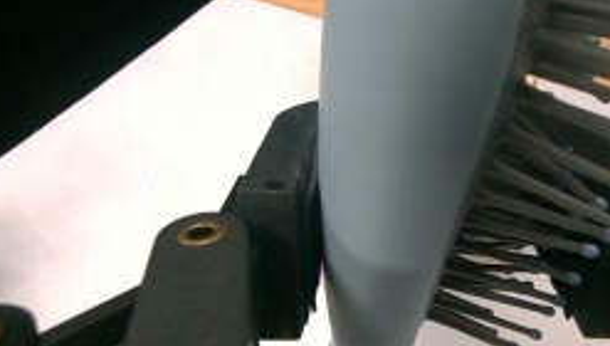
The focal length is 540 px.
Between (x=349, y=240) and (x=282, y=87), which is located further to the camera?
(x=282, y=87)

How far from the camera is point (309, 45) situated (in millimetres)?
515

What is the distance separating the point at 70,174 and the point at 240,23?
22.5 cm

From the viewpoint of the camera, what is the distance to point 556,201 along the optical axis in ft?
0.240

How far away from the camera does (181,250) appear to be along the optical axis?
0.073 meters

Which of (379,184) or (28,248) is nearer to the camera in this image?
(379,184)

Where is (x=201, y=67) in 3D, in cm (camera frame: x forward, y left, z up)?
(54.6, 10.1, 10.5)

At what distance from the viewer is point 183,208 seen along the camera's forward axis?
42.3cm

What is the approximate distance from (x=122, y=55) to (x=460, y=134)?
1349mm

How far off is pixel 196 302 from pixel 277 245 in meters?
0.019

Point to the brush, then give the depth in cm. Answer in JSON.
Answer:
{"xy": [418, 58], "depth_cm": 5.4}

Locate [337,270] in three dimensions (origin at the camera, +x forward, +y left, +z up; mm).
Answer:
(81, -5, -14)

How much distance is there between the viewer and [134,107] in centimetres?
53.6

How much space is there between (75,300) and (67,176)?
136mm

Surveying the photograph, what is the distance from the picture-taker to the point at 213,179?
434 millimetres

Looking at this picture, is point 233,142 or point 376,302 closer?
point 376,302

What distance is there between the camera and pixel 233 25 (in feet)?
1.908

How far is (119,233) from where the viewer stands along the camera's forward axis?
0.429m
